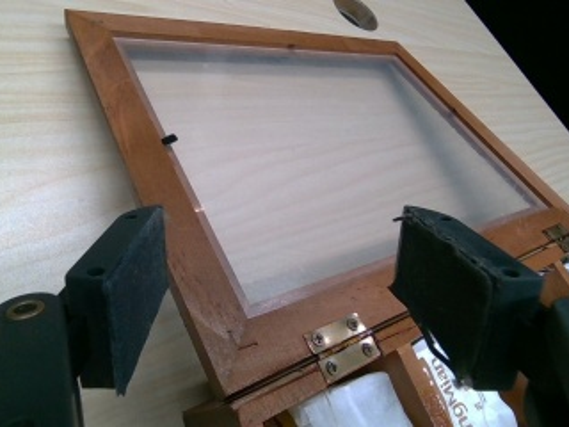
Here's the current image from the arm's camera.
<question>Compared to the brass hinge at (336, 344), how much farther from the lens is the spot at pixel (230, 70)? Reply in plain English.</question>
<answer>In this image, the spot at pixel (230, 70) is behind the brass hinge at (336, 344) by roughly 114 mm.</answer>
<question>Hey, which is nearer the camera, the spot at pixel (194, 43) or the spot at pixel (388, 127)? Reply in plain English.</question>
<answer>The spot at pixel (194, 43) and the spot at pixel (388, 127) differ in depth, and the closer of them is the spot at pixel (194, 43).</answer>
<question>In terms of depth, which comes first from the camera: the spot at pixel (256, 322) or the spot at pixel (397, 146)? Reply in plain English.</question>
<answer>Of the spot at pixel (256, 322) and the spot at pixel (397, 146), the one in front from the camera's view is the spot at pixel (256, 322).</answer>
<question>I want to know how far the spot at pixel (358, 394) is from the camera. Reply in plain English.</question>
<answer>The spot at pixel (358, 394) sits 130 mm from the camera.</answer>
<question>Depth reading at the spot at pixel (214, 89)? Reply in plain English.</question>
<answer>Seen from the camera, the spot at pixel (214, 89) lies at a depth of 224 mm.</answer>
